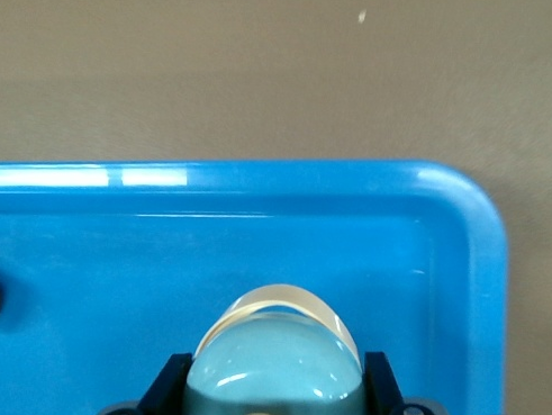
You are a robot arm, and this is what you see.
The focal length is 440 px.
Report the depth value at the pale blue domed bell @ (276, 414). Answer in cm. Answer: 11.9 cm
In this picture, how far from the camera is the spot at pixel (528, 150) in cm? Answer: 18.7 cm
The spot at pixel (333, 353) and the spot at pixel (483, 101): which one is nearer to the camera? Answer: The spot at pixel (333, 353)
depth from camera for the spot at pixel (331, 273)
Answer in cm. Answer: 20.2 cm
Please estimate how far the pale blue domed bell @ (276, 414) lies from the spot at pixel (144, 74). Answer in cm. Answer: 16.8 cm
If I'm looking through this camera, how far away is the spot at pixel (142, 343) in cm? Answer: 22.1 cm
